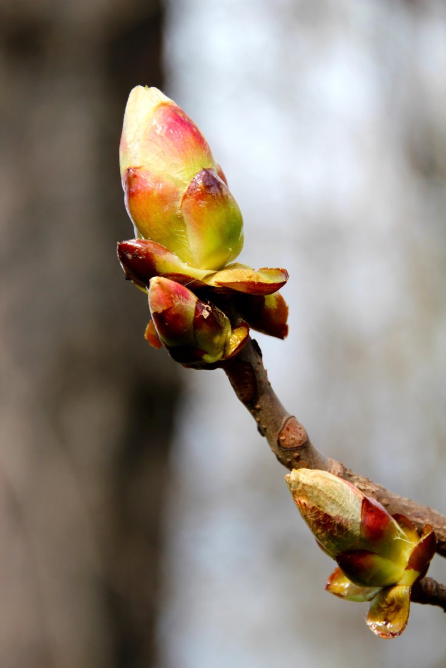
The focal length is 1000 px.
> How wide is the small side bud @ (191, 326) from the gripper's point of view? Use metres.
0.008 m
